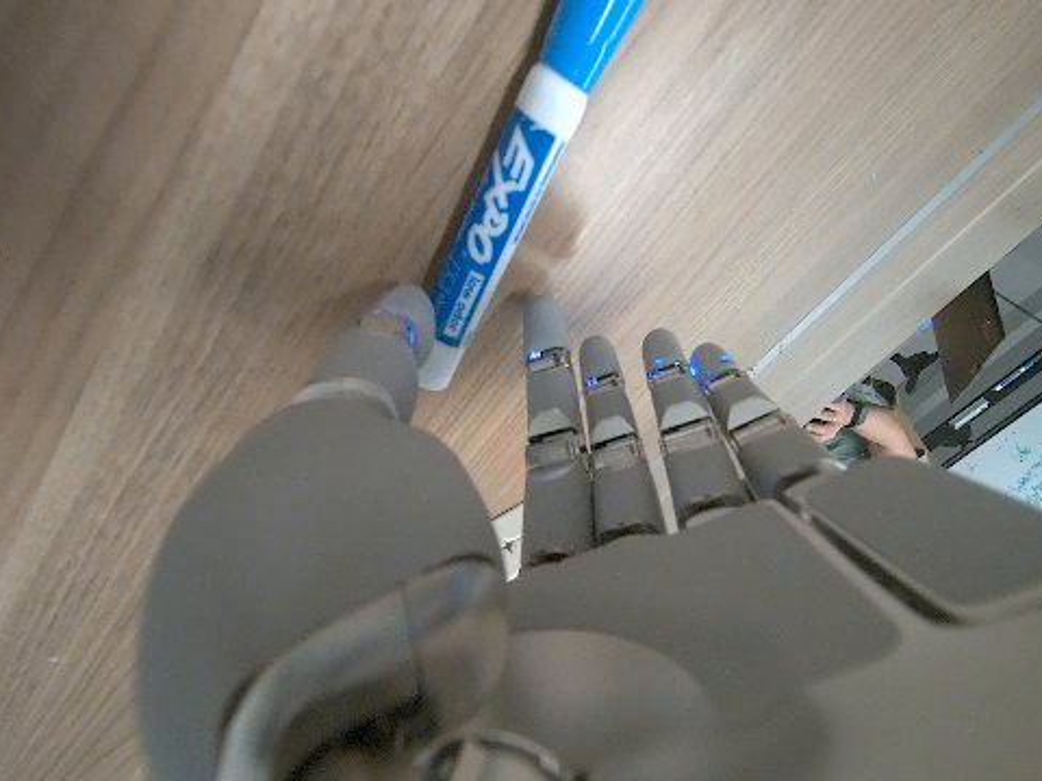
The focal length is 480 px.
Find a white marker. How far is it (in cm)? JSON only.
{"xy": [511, 176], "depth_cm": 12.0}
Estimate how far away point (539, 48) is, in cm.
11.5
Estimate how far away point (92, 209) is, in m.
0.09
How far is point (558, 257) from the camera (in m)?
0.17
